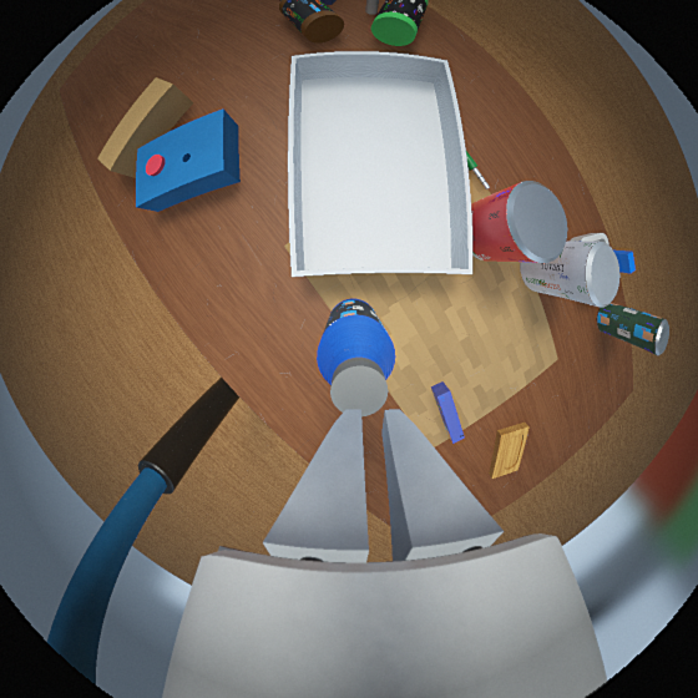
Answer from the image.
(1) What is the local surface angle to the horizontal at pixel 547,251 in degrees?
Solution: 2
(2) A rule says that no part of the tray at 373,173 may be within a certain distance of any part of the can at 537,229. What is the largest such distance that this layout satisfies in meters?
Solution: 0.006
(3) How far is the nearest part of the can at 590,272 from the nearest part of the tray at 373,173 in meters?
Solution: 0.095
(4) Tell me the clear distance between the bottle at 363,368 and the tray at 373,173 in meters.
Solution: 0.030
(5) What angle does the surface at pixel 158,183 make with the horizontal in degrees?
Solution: 0
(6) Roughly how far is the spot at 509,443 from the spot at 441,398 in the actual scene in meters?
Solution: 0.177
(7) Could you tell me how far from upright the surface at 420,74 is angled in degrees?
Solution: 1
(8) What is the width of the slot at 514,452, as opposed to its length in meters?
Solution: 0.028
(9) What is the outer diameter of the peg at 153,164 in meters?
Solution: 0.026
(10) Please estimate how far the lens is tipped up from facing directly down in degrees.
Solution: 18
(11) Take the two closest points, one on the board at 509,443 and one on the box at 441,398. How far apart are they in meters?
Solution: 0.078
